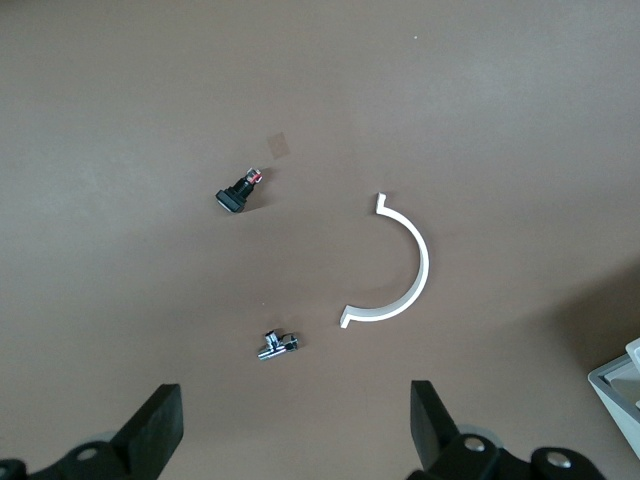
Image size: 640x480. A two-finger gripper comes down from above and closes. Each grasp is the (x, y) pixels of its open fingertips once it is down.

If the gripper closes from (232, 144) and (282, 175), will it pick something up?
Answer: No

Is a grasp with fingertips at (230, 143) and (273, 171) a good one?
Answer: No

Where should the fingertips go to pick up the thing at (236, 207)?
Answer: [[226, 177], [257, 197]]

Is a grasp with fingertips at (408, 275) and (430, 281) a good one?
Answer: Yes

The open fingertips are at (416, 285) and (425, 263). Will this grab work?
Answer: No

